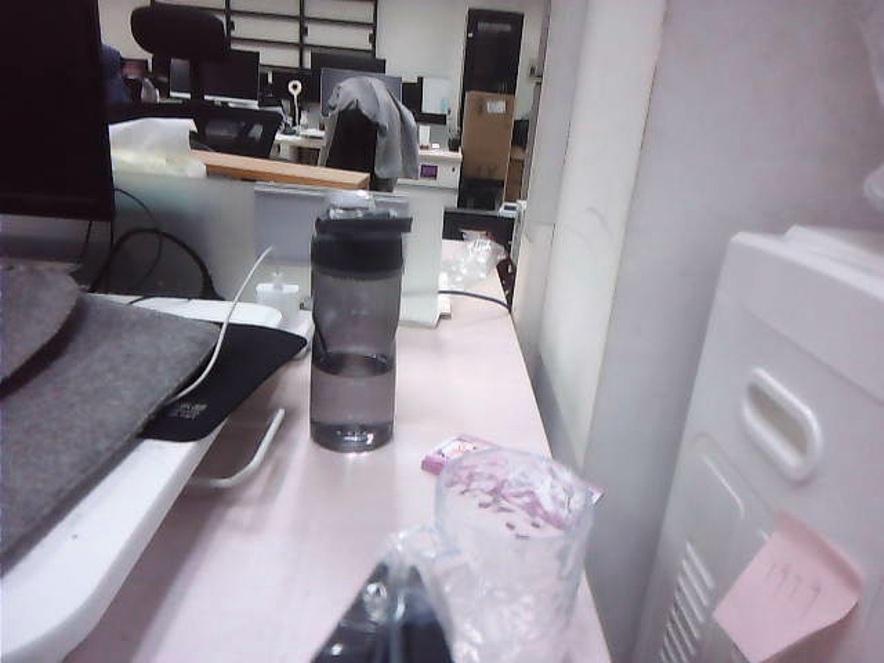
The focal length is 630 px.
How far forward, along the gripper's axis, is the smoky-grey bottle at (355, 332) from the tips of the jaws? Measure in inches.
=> around 14.2 in
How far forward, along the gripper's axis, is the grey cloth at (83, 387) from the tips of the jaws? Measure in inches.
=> around 10.8 in
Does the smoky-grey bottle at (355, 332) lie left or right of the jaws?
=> left
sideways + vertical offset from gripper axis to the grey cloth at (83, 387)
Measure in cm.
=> left by 23.4 cm, then down by 15.1 cm
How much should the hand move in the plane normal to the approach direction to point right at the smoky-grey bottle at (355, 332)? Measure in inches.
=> left by 2.8 in, then down by 6.1 in
